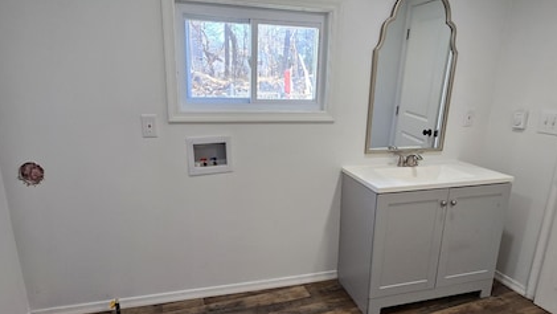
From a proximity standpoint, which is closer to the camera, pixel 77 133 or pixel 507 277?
pixel 77 133

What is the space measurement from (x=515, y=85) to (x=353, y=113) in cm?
111

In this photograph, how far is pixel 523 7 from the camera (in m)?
2.18

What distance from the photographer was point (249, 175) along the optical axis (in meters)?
2.08

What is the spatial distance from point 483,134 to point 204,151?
198 centimetres

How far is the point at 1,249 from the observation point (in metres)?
1.71

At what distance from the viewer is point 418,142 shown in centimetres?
233

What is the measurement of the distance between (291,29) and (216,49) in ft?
1.52

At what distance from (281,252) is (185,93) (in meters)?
1.18

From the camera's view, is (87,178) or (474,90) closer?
(87,178)

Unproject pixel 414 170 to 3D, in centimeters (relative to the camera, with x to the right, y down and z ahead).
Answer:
(93, 9, 227)

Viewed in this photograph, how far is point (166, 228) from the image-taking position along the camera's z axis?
2036mm

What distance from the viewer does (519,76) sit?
2.20 m

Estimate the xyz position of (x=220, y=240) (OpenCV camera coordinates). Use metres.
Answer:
(-0.37, 0.53, 2.13)

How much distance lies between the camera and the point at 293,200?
2192 millimetres

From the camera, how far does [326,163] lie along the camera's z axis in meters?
2.19

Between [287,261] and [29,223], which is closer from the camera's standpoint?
[29,223]

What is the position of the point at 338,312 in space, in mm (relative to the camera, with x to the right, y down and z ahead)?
(368, 954, 2032)

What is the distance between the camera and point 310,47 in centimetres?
211

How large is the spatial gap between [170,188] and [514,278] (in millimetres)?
2372

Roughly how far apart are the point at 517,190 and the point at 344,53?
148cm
